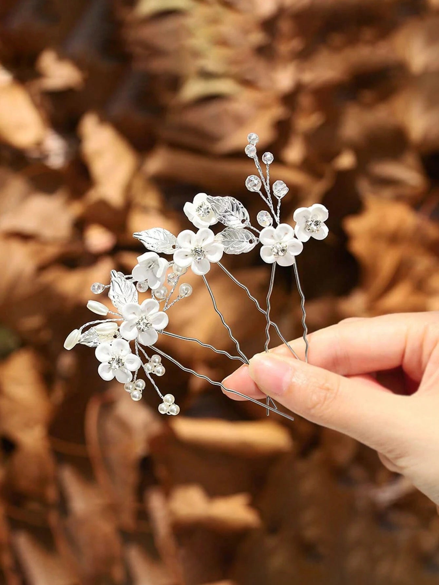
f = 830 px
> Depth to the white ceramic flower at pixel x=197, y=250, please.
27.5cm
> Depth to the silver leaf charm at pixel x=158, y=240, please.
27.2cm
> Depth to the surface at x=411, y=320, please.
32.1cm
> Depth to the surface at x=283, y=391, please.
27.9cm
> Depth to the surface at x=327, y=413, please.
27.7cm
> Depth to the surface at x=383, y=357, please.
32.5cm
